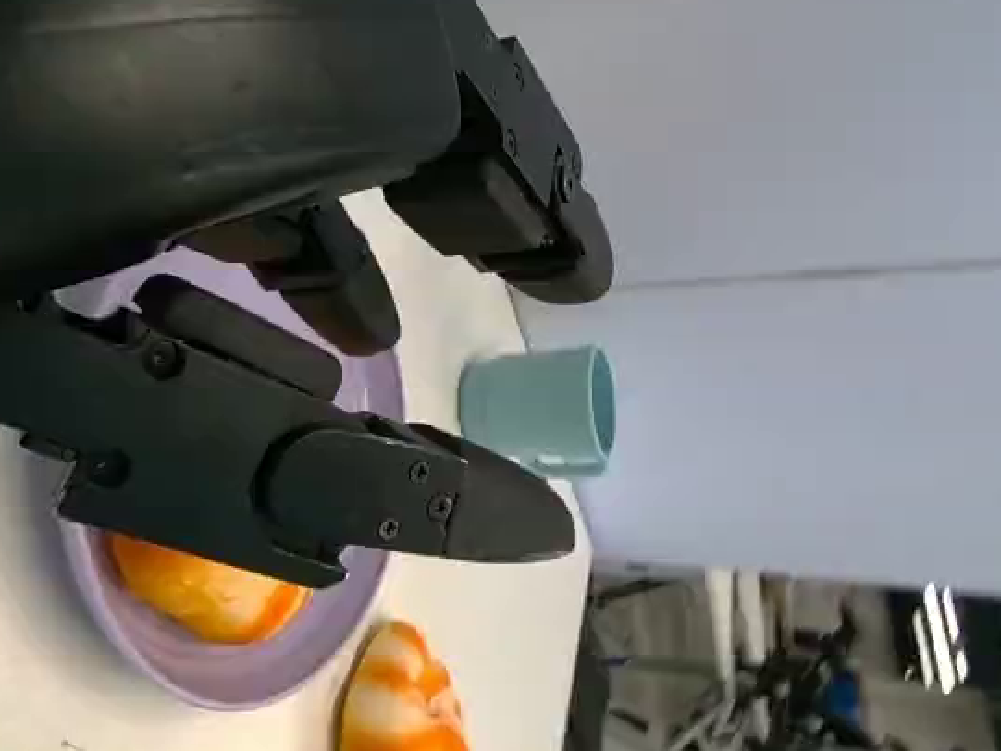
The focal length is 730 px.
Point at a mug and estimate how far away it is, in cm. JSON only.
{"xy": [544, 409], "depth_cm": 46.5}
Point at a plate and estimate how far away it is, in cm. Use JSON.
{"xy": [248, 672], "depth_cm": 27.1}
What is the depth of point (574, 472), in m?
0.510
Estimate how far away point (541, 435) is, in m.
0.469
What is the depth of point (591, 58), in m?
0.447
